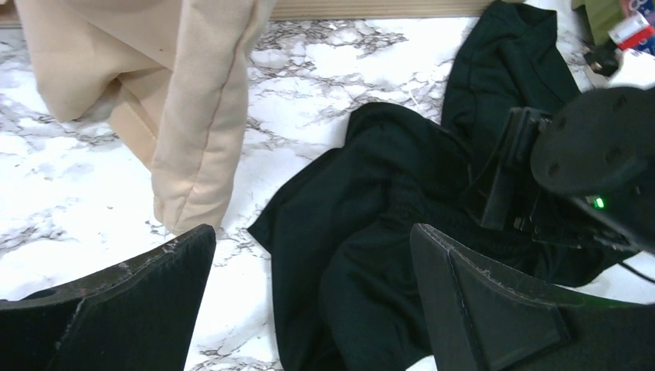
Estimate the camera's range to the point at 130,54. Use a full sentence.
The camera is separated from the point at 130,54 by 10.0 inches.
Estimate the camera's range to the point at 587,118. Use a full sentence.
The camera is separated from the point at 587,118 by 6.4 inches.
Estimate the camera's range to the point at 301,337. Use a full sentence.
The camera is separated from the point at 301,337 by 10.9 inches.
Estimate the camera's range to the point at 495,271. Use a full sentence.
The camera is separated from the point at 495,271 by 3.5 inches.
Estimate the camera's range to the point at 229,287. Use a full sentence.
The camera is separated from the point at 229,287 by 11.5 inches.
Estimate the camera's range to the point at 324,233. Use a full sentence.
The camera is separated from the point at 324,233 by 11.7 inches.
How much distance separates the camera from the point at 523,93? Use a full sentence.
In camera coordinates, the point at 523,93 has a depth of 15.6 inches.
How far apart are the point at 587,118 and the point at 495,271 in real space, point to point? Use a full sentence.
The distance of the point at 587,118 from the point at 495,271 is about 4.9 inches.
